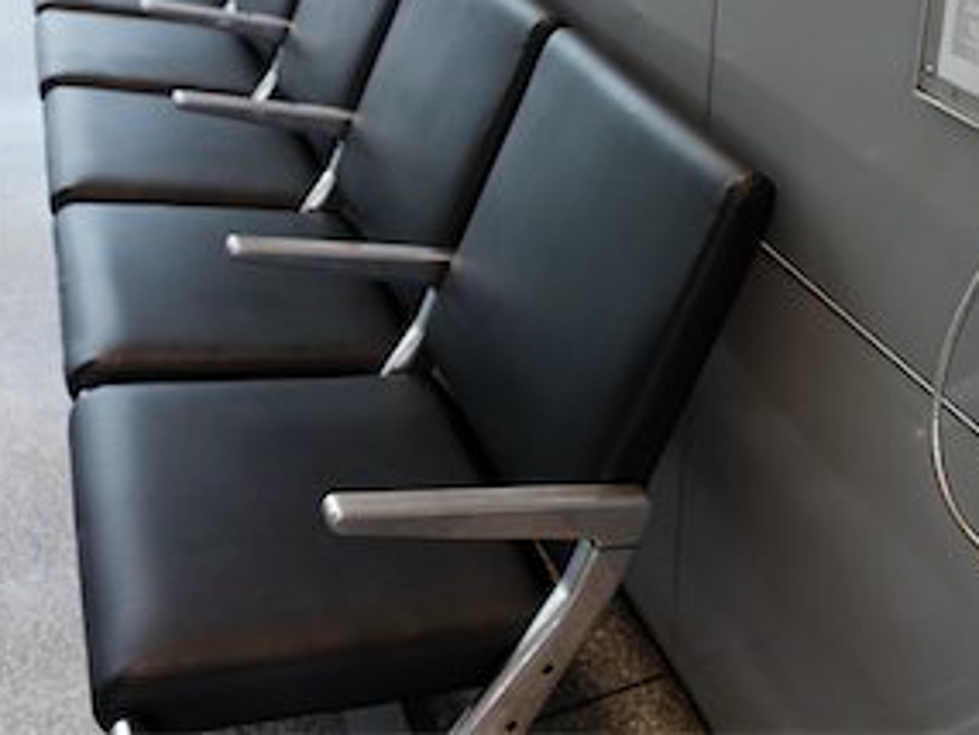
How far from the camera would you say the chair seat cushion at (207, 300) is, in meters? 2.3 meters
